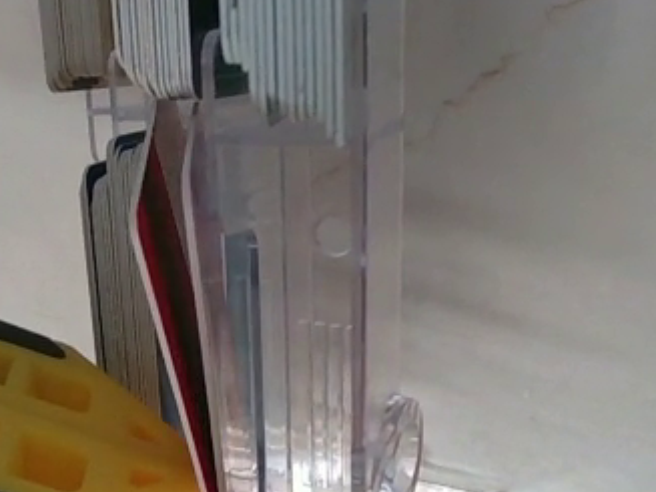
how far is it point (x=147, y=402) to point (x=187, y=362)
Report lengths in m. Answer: Close to 0.032 m.
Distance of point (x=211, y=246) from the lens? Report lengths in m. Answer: I'd say 0.106 m.
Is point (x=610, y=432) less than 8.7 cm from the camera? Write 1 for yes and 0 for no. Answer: 0
